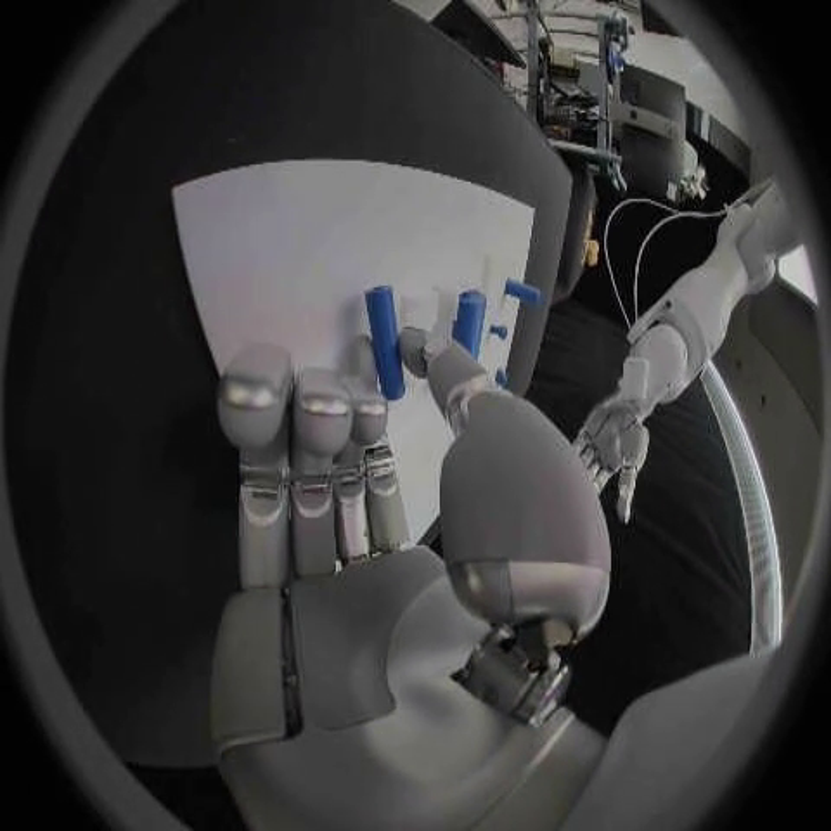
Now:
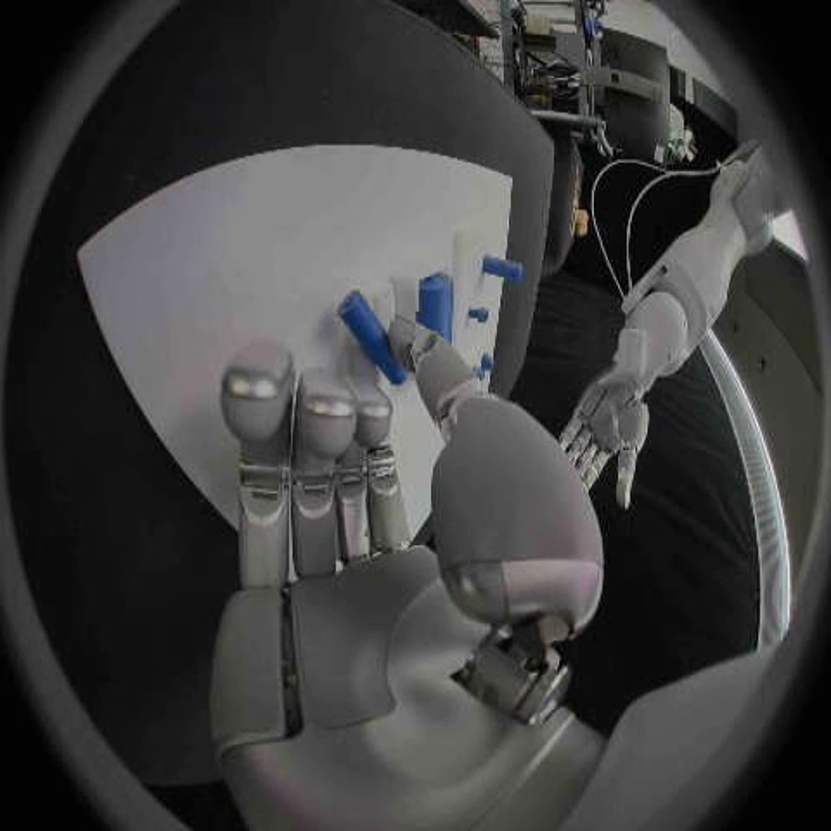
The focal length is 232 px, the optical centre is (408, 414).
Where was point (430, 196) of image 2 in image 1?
[469, 222]
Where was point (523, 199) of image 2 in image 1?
[542, 229]
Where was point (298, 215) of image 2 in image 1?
[371, 221]
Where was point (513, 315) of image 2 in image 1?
[525, 337]
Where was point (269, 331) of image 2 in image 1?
[337, 315]
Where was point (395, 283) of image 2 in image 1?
[436, 293]
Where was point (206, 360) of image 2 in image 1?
[281, 329]
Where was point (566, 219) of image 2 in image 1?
[578, 248]
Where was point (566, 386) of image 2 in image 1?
[570, 412]
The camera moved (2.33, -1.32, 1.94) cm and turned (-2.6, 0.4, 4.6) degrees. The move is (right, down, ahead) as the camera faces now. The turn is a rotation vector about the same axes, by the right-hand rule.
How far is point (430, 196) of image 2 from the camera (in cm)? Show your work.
Match in image 1: (469, 222)
Lens distortion: too large to triangulate
Estimated depth ≈ 14.3 cm
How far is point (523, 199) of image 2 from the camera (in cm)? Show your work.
Match in image 1: (542, 229)
Lens distortion: too large to triangulate
Estimated depth ≈ 29.7 cm
